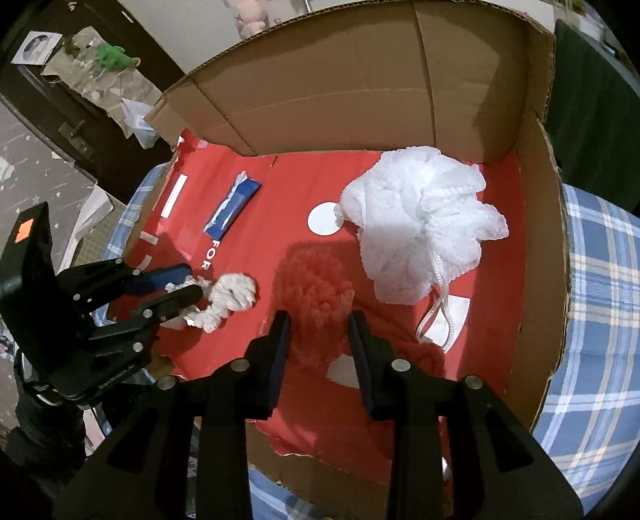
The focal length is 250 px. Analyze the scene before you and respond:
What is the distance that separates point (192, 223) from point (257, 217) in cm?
9.1

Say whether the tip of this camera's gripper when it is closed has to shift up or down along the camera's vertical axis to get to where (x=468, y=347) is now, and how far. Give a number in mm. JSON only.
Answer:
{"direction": "down", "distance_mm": 21}

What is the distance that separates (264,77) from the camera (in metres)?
0.168

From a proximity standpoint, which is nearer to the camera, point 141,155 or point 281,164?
point 281,164

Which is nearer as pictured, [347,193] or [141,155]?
[347,193]

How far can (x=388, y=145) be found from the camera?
0.660 feet

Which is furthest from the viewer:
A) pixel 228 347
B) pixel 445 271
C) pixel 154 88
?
pixel 154 88

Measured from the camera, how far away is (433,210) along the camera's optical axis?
114mm

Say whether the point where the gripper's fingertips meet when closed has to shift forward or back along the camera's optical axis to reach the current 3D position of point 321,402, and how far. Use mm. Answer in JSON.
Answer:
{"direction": "forward", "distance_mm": 19}

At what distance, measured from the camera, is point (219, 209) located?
0.806ft

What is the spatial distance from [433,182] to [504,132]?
9.9 centimetres

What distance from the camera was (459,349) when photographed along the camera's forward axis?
5.09 inches

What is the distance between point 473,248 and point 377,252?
0.180 ft

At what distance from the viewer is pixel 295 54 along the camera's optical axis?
0.139 m

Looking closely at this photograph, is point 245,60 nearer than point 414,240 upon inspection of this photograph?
No

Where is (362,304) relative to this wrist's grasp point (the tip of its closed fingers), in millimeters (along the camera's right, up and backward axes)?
(30, 3, -37)

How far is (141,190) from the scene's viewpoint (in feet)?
1.504

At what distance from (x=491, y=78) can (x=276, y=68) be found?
0.160m

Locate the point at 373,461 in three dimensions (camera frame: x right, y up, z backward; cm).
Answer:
(3.6, -13.5, -11.7)

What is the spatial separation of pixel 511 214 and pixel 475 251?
0.169ft

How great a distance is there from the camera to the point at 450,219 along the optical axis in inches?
4.42

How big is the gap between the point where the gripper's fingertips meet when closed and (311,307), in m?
0.019

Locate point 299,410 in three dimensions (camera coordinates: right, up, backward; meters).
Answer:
(-0.013, -0.110, -0.151)

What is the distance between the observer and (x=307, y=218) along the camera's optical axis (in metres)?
0.214

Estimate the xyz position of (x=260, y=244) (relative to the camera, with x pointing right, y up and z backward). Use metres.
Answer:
(-0.053, 0.010, -0.224)

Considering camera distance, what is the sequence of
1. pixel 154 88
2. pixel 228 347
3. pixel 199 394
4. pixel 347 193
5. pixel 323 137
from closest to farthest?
1. pixel 199 394
2. pixel 347 193
3. pixel 228 347
4. pixel 323 137
5. pixel 154 88

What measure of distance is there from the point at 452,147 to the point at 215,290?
8.96 inches
